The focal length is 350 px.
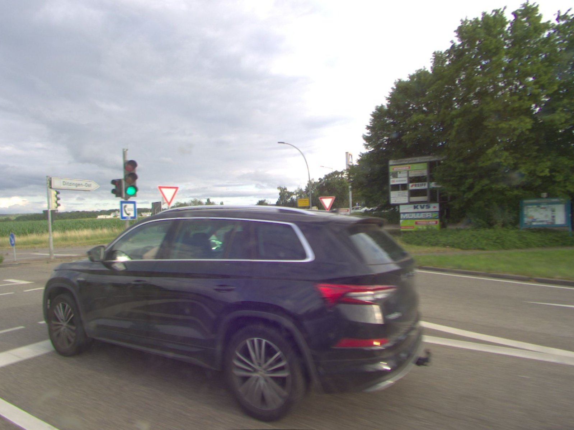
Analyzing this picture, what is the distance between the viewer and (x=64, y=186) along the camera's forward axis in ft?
54.4

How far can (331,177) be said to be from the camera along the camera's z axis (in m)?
55.6

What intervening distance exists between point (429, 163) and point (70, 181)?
71.9ft

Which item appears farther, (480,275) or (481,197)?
(481,197)

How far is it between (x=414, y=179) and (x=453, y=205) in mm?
6004

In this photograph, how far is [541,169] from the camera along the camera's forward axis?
17491mm

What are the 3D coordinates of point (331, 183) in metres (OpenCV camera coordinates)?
(6.63, -4.55, 53.66)

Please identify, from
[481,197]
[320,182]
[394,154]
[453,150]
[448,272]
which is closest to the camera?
[448,272]

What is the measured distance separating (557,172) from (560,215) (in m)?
2.64

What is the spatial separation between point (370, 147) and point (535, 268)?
54.6 ft

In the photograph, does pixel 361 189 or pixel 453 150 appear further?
pixel 361 189

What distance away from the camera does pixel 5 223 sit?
4450 centimetres

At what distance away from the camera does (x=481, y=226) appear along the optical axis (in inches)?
793

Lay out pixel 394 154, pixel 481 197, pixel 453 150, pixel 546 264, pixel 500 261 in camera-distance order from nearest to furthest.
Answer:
pixel 546 264, pixel 500 261, pixel 481 197, pixel 453 150, pixel 394 154

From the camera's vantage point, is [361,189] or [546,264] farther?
[361,189]

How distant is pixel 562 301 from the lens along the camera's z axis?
22.5 feet

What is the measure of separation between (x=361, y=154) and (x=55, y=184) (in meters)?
22.6

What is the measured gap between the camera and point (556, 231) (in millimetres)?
19484

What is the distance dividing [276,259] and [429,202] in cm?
2376

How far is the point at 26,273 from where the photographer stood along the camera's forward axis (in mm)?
11812

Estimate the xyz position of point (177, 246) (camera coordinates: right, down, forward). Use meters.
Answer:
(-1.04, 0.29, 3.27)

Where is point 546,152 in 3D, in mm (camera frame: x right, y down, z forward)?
(14592, -3361, 20664)

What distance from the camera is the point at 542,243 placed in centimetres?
1791
